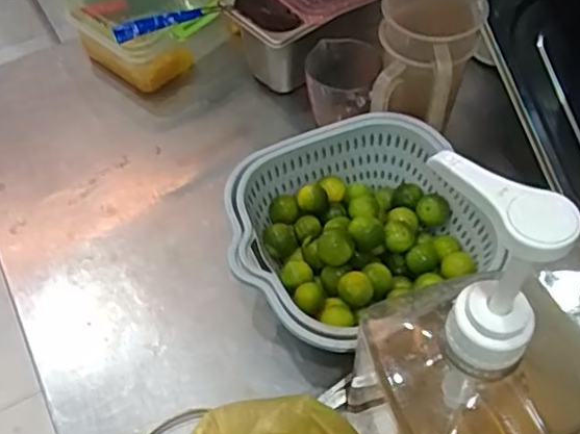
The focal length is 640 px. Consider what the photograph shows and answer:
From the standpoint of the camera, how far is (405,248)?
535mm

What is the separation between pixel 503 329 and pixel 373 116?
12.35 inches

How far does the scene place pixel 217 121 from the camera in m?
0.696

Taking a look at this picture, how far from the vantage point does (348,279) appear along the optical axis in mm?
502

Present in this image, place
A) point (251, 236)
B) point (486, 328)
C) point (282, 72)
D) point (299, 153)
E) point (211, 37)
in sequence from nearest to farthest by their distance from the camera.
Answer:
point (486, 328) → point (251, 236) → point (299, 153) → point (282, 72) → point (211, 37)

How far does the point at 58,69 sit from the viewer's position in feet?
2.577

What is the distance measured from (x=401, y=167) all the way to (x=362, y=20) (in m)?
0.186

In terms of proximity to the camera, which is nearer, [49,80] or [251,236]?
[251,236]

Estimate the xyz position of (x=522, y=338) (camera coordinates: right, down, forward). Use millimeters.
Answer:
(112, 59, 310)

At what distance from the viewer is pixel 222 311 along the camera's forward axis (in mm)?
562

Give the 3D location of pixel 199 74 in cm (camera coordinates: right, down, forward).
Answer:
(-10.6, -16.7, 74.4)

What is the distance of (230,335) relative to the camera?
1.792 ft

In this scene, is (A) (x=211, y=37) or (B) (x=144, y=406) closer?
(B) (x=144, y=406)

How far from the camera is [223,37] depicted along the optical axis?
2.549 ft

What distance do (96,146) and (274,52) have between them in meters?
0.225

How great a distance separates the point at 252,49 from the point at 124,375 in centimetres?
39.7

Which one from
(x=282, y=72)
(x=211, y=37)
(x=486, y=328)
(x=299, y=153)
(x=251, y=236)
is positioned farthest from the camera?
(x=211, y=37)

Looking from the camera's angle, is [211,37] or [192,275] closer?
[192,275]

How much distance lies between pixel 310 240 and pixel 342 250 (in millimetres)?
40

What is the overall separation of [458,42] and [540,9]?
112 mm

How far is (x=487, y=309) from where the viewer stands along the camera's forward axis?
1.025 feet

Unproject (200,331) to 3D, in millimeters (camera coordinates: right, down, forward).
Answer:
(-78, 100, 557)

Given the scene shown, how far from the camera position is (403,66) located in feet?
1.884
